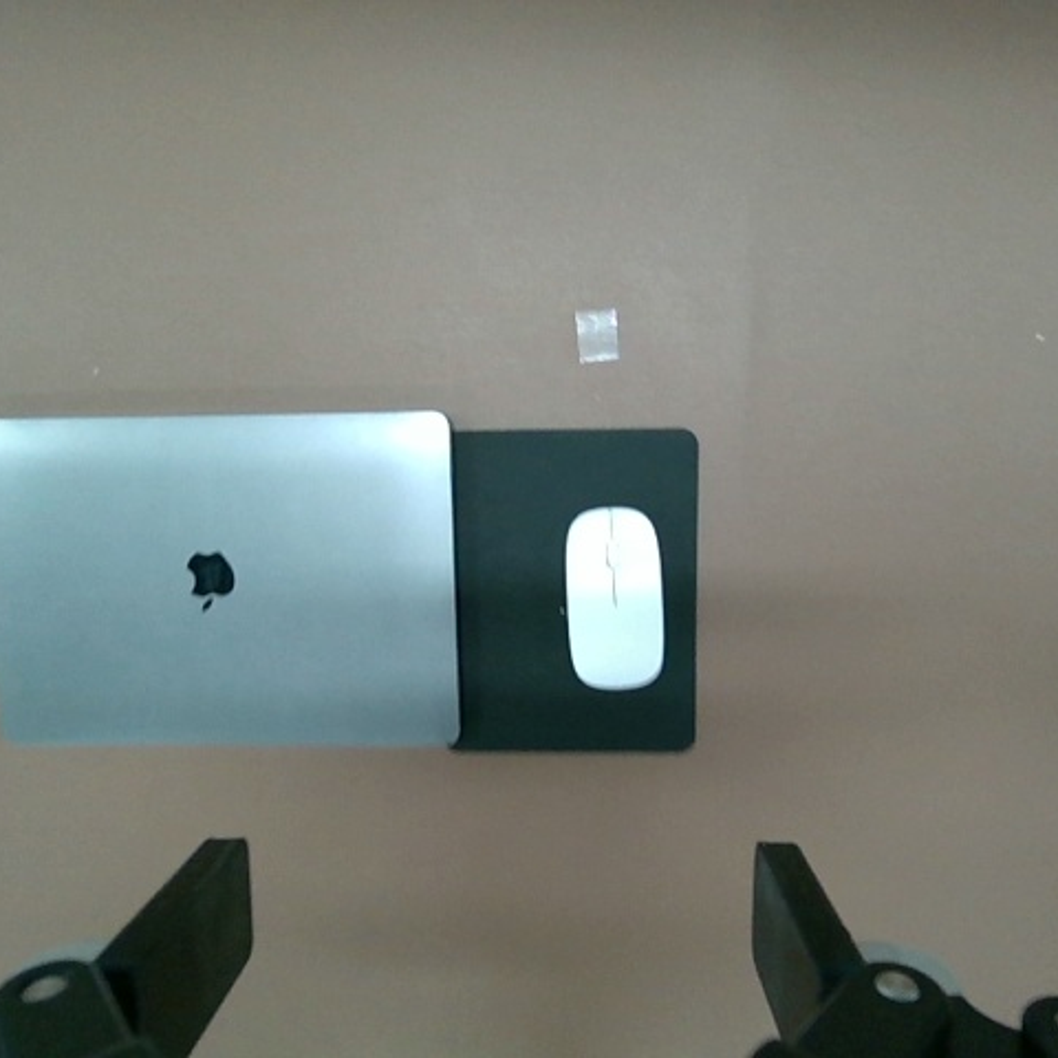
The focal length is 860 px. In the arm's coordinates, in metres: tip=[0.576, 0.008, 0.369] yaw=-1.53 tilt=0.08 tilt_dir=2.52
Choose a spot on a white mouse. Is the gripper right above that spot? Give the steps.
White mouse: at (616, 598)
Going straight down, the gripper lands at: (572, 546)
Gap right in the image ≈ 0.027 m
Gap up in the image ≈ -0.033 m
Image right, in the arm's axes = (cos(yaw), sin(yaw)) = (cos(-1.53), sin(-1.53)) = (0.041, -0.999)
Image up, in the arm's axes = (-sin(yaw), cos(yaw)) = (0.999, 0.041)
Move = gap right × image right + gap up × image up = 0.027 × (0.041, -0.999) + (-0.033) × (0.999, 0.041) = (-0.032, -0.028) m
Target = tip + move = (0.576, 0.008) + (-0.032, -0.028) = (0.544, -0.020) m
Distance to move = √((-0.032)² + (-0.028)²) = 0.043 m
Lined up (within 0.02 m)? 0.043 ≥ 0.02, so no
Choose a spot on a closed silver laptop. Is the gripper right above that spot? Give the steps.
Closed silver laptop: at (210, 578)
Going straight down, the gripper lands at: (572, 546)
Gap right in the image ≈ -0.228 m
Gap up in the image ≈ -0.017 m
Image right, in the arm's axes = (cos(yaw), sin(yaw)) = (cos(-1.53), sin(-1.53)) = (0.041, -0.999)
Image up, in the arm's axes = (-sin(yaw), cos(yaw)) = (0.999, 0.041)
Move = gap right × image right + gap up × image up = -0.228 × (0.041, -0.999) + (-0.017) × (0.999, 0.041) = (-0.026, 0.227) m
Target = tip + move = (0.576, 0.008) + (-0.026, 0.227) = (0.550, 0.235) m
Distance to move = √((-0.026)² + 0.227²) = 0.228 m
Lined up (within 0.02 m)? 0.228 ≥ 0.02, so no
